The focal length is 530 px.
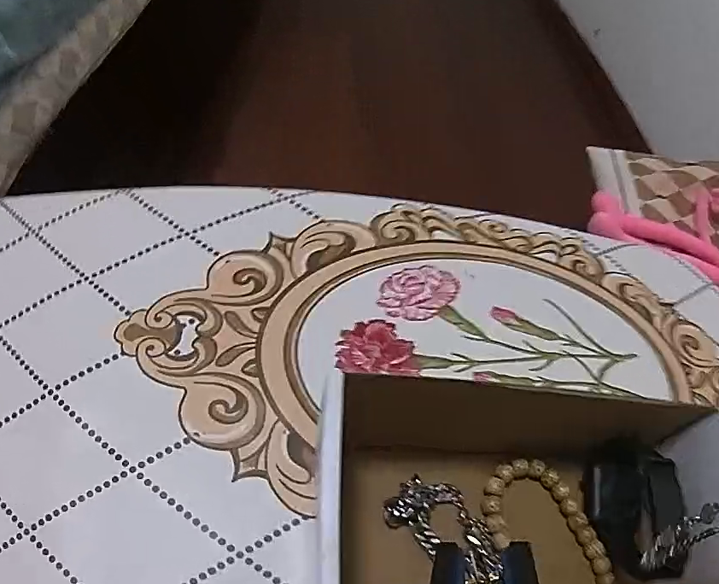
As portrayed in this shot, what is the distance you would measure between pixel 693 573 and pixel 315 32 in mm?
1476

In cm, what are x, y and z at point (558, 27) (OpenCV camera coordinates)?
(63.8, -100.3, 164.4)

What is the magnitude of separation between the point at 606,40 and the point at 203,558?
169.1 centimetres

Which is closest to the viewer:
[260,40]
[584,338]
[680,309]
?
[584,338]

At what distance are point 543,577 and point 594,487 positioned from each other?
0.051 m

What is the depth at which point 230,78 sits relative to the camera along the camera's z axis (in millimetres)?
1152

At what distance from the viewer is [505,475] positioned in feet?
0.738

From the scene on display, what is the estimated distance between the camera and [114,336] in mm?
250

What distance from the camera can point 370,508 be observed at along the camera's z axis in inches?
8.46

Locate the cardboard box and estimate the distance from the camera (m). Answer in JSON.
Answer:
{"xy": [327, 514], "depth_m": 0.147}

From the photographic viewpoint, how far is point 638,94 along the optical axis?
121.4 cm

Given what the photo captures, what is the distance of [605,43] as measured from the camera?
1384 millimetres

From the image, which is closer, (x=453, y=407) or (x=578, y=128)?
(x=453, y=407)

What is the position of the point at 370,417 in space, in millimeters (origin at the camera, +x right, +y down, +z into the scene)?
(4, 50, 204)

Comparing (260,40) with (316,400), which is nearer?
(316,400)

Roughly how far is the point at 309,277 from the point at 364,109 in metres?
0.948

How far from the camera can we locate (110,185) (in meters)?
0.913

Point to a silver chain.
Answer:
(703,516)

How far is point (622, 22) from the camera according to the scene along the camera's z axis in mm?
1291
